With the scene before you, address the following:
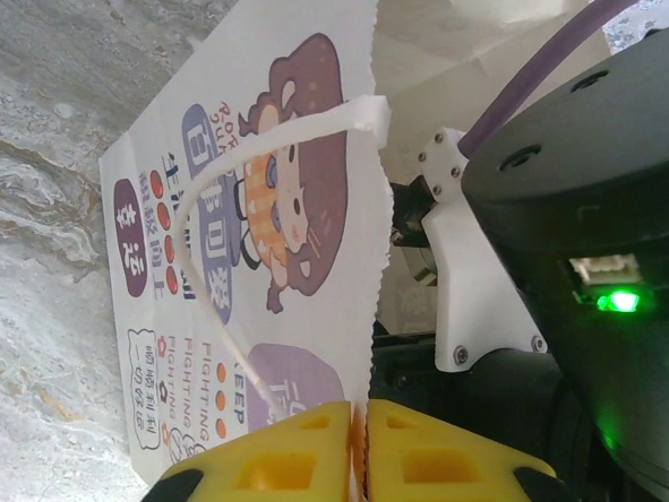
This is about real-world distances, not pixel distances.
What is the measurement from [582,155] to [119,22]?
365 mm

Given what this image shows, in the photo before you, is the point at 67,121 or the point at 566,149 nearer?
the point at 566,149

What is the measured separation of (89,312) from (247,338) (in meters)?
0.195

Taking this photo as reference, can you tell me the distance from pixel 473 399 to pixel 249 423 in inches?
3.30

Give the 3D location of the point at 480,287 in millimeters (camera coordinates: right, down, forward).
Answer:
(47, 12, 142)

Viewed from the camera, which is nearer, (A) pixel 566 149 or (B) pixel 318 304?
(A) pixel 566 149

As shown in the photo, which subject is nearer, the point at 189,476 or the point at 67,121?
the point at 189,476

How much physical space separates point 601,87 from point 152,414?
269 millimetres

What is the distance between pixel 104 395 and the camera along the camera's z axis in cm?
30.0

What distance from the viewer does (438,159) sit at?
0.149 meters

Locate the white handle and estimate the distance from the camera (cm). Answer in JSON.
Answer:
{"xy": [305, 131], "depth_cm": 10.3}

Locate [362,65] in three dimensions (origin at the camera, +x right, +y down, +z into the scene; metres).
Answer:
(0.006, -0.038, 0.092)

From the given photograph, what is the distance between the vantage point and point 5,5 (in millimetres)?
296

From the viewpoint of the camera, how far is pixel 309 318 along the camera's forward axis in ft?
0.385

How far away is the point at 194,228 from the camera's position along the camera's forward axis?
18.9 cm

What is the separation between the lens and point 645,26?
0.609 metres

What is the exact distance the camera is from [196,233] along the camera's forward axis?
187mm

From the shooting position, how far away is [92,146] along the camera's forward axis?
1.024ft
